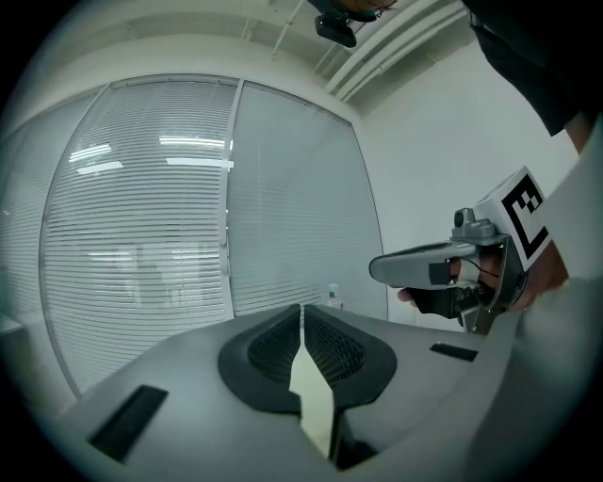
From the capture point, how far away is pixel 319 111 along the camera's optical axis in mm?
1053

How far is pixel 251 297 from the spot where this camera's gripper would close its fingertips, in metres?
0.531

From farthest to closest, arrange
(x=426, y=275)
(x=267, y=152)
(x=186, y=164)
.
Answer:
(x=267, y=152), (x=186, y=164), (x=426, y=275)

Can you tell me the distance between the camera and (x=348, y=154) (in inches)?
43.79

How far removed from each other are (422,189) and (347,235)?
74.6cm

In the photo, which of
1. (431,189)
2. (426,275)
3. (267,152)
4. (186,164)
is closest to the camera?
(426,275)

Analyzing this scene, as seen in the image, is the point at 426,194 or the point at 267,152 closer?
the point at 267,152

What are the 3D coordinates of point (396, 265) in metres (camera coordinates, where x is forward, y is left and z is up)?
(0.094, -0.069, -0.019)

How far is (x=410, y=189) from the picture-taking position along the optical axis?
0.966m

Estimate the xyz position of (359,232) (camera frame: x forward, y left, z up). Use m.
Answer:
(0.983, -0.405, 0.053)

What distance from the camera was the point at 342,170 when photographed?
3.335 ft

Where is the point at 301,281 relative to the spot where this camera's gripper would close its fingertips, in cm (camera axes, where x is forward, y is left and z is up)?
(57.5, 1.4, -15.3)

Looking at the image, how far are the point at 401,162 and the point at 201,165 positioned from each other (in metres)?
1.462

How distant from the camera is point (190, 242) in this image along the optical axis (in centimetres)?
46.6

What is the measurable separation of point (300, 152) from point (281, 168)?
0.215 meters

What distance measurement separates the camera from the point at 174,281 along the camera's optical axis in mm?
413

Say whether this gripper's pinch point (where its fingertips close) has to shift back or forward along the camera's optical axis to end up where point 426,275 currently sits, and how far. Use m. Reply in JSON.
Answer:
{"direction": "back", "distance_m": 0.027}

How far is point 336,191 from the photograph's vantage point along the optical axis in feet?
3.054

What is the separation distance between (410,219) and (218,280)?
51.29 inches

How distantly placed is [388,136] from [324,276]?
147.4cm

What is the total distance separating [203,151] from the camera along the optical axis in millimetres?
525

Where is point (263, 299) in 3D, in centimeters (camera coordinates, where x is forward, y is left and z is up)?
(57.5, 17.2, -26.2)

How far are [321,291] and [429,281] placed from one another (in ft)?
2.287

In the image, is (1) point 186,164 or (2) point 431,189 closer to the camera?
(1) point 186,164

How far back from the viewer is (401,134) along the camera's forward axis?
99.6cm

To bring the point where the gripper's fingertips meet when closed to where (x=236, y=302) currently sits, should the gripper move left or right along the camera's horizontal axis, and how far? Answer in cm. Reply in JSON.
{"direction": "left", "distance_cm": 28.0}

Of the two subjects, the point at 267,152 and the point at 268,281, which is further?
the point at 267,152
